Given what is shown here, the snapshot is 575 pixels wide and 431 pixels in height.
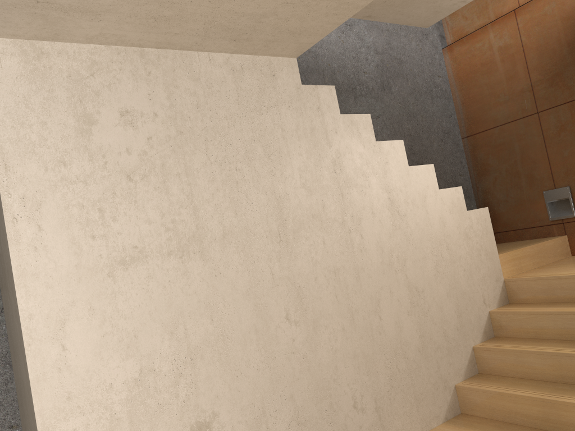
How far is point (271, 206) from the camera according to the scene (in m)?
2.65

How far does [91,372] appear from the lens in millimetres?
2042

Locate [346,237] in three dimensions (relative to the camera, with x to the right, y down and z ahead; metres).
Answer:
(0.34, 0.13, 2.90)

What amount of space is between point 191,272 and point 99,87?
940mm

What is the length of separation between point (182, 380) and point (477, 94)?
3.88 metres

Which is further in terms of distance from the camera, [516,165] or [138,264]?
[516,165]

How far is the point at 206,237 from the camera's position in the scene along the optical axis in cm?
241

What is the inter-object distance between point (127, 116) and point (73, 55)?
34 centimetres

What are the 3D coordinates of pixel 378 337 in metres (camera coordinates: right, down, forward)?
(0.53, 0.71, 2.91)

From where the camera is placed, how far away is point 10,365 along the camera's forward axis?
101 inches

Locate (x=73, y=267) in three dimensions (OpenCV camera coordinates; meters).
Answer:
(-0.89, 0.22, 2.07)

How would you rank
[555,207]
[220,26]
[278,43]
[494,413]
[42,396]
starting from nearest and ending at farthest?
1. [42,396]
2. [220,26]
3. [278,43]
4. [494,413]
5. [555,207]

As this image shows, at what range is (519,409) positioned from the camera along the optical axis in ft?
9.29

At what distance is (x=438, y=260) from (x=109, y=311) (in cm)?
212

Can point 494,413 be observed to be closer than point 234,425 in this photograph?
No

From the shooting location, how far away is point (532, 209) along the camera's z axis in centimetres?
444

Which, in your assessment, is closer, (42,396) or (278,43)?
(42,396)

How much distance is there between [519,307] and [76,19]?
125 inches

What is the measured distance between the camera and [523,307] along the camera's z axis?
339 cm

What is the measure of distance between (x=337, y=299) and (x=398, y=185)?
893mm

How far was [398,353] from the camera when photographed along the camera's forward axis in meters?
2.97

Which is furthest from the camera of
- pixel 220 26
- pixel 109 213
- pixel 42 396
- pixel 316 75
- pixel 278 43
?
pixel 316 75

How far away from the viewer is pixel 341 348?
9.01ft
